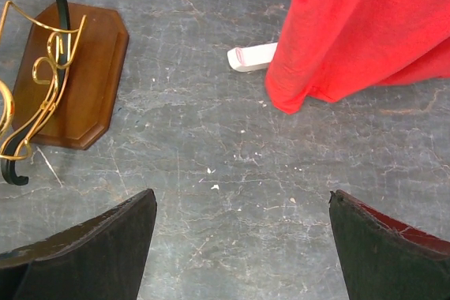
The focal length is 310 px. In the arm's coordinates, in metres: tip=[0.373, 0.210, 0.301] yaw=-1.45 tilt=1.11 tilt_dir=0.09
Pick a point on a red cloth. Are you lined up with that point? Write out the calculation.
Red cloth: at (358, 32)
Where the gripper would land if lowered vertically: (229, 222)
Gap right in the picture ≈ 0.128 m
Gap up in the picture ≈ 0.187 m
Picture right, in the arm's axes = (cos(yaw), sin(yaw)) = (cos(-1.45), sin(-1.45)) = (0.121, -0.993)
Picture up, in the arm's axes = (-sin(yaw), cos(yaw)) = (0.993, 0.121)
Move = gap right × picture right + gap up × picture up = 0.128 × (0.121, -0.993) + 0.187 × (0.993, 0.121) = (0.201, -0.104) m
Target = tip + move = (0.373, 0.210) + (0.201, -0.104) = (0.574, 0.106) m
Distance to move = √(0.201² + (-0.104)²) = 0.226 m
Lined up (within 0.02 m)? 0.226 ≥ 0.02, so no
